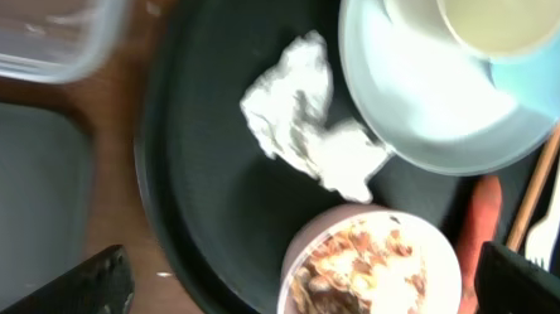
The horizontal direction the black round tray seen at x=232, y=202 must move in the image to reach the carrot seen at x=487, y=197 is right.
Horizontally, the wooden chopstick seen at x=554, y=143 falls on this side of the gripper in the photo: right
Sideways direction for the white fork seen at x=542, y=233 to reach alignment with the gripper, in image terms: left.
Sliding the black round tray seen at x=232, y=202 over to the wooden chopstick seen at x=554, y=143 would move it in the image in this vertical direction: up.
